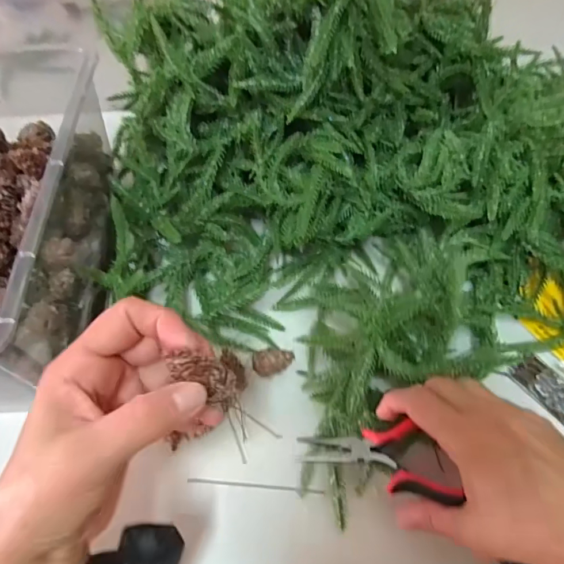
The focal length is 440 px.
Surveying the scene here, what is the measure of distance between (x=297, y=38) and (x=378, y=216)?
0.174 m

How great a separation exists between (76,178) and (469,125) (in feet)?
1.173

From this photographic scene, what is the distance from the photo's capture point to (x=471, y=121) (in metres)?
0.407

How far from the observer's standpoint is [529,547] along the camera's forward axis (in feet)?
0.744

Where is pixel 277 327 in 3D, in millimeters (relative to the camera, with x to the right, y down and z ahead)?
(-4, 40, 389)

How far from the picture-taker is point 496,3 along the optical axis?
84.4 centimetres

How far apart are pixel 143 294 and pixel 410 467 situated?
0.271 meters

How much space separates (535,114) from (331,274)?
0.710 feet

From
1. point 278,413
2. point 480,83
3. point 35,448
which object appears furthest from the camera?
point 480,83

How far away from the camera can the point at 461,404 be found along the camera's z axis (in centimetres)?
27.5

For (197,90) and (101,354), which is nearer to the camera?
(101,354)

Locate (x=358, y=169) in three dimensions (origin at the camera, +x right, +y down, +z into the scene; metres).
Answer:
(0.067, -0.097, 0.380)

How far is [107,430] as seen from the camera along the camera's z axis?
0.184m

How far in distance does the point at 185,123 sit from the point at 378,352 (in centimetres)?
24.2

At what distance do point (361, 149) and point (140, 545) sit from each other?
326 millimetres

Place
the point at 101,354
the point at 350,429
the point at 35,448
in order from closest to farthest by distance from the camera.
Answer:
the point at 35,448, the point at 101,354, the point at 350,429

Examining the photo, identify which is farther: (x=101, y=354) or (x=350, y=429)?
(x=350, y=429)

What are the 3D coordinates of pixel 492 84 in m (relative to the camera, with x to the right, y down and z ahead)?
(0.197, -0.184, 0.410)

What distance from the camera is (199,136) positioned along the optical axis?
39.5 centimetres

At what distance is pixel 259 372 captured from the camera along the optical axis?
35.4 cm

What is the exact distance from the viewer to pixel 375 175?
376mm

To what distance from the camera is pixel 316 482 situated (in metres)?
0.325

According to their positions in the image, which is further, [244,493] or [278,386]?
[278,386]
